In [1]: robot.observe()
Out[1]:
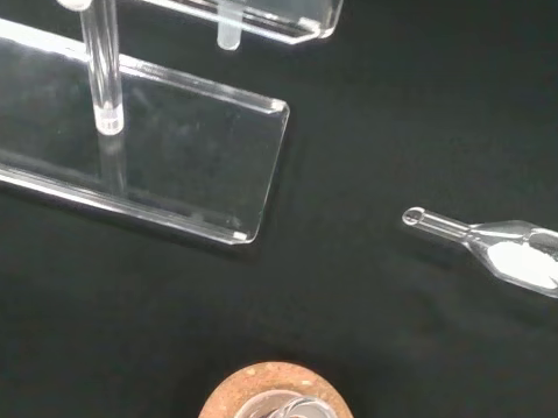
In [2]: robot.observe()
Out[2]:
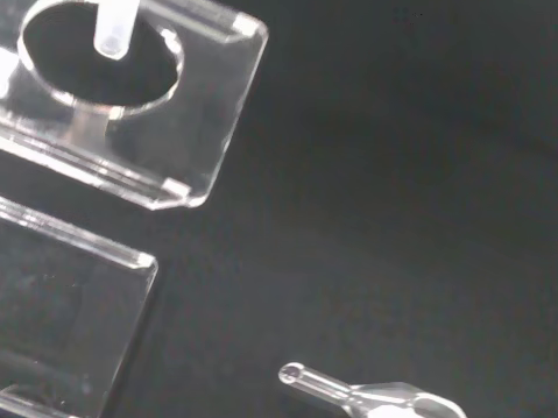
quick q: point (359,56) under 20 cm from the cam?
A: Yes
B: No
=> B
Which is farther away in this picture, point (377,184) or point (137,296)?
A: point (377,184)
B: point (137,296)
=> A
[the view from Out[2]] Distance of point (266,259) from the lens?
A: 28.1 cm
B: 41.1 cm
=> B
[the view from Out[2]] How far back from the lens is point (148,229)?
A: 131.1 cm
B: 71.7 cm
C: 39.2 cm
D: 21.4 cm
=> C
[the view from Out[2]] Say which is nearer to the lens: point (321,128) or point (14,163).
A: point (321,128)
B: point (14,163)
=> B
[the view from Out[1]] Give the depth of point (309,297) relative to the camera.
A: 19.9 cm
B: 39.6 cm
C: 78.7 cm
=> B
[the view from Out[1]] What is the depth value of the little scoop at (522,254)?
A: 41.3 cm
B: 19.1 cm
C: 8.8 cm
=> A
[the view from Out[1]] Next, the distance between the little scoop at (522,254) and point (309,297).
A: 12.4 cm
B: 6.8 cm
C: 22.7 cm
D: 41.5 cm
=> A
